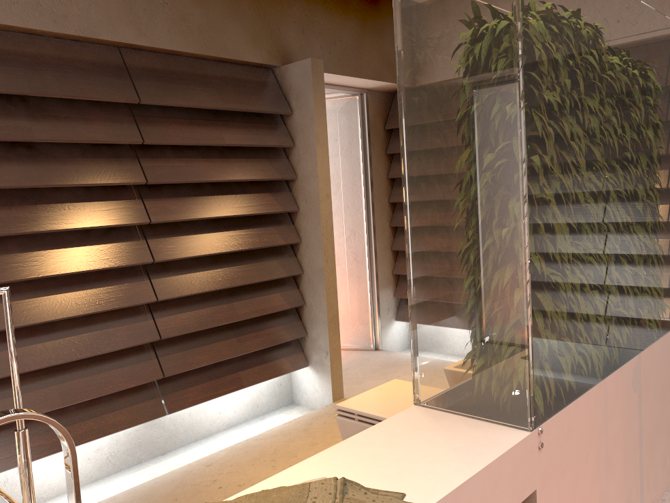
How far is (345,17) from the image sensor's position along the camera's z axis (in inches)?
157

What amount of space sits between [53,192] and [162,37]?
962 millimetres

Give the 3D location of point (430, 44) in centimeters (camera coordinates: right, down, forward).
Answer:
(25, -53, 156)

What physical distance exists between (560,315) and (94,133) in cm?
211

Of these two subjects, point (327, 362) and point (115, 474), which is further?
point (327, 362)

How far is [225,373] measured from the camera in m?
3.28

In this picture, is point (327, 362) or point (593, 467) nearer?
point (593, 467)

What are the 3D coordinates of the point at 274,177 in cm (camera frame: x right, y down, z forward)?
(-35, -42, 344)

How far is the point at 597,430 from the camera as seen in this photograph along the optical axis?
5.94 ft

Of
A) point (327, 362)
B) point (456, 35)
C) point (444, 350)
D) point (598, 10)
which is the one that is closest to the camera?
point (456, 35)

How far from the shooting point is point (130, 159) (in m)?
2.86

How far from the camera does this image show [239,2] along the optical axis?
10.9 feet

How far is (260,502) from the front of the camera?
3.70ft

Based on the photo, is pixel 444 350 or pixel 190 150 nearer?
pixel 444 350

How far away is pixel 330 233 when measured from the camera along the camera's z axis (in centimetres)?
354

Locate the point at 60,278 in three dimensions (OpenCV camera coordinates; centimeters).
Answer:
(-121, 12, 266)

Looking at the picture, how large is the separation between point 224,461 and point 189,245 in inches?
42.0

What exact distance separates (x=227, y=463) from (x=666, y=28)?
2593 millimetres

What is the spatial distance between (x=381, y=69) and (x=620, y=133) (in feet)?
8.48

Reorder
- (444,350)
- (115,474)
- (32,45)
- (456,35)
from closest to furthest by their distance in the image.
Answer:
(456,35) → (444,350) → (32,45) → (115,474)

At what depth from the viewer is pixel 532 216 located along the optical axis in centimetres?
147

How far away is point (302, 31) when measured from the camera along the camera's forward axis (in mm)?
3689

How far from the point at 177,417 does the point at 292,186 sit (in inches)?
57.3
